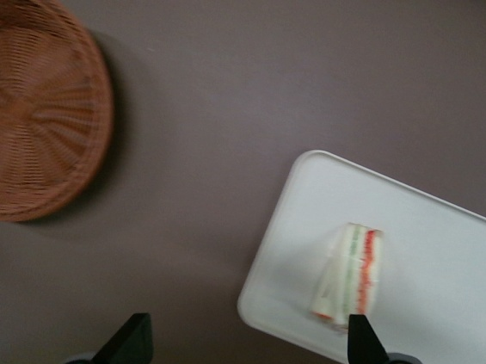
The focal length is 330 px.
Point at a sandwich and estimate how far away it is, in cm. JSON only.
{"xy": [348, 277], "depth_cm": 46.2}
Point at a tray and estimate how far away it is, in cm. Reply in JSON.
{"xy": [447, 258], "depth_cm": 45.4}
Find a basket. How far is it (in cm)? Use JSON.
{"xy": [43, 112], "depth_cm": 45.2}
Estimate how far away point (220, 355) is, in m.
0.490
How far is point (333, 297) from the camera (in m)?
0.468
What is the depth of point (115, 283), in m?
0.488
